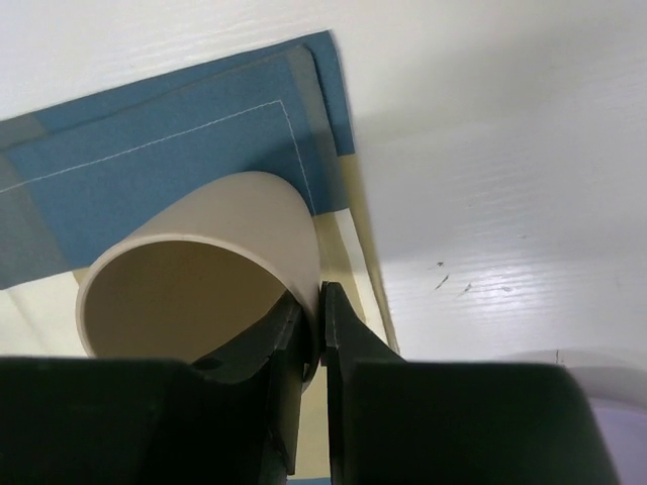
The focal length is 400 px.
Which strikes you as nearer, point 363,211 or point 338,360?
point 338,360

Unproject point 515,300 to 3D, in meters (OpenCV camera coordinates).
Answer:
(0.104, 0.035, 0.225)

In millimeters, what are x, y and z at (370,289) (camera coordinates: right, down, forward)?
(22, 29, 231)

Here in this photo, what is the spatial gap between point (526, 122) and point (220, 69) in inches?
6.00

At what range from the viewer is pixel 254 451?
2.51 inches

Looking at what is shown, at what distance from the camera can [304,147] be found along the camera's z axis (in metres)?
0.205

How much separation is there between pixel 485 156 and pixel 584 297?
101 mm

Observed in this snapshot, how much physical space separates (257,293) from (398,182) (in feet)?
0.302

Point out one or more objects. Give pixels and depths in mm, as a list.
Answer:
- beige cup (234, 216): 132 mm
- placemat (153, 152): 216 mm

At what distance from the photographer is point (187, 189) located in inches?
8.73

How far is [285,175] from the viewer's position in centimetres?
21.2

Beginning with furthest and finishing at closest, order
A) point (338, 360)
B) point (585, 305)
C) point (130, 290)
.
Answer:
point (585, 305) → point (130, 290) → point (338, 360)

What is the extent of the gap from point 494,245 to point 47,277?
27.8 centimetres

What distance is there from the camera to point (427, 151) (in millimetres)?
201

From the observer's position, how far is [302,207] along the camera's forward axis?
198mm

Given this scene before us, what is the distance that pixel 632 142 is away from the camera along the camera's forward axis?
0.188 meters

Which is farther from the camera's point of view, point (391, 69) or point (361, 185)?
point (361, 185)

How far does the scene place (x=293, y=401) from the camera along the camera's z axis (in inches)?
4.46
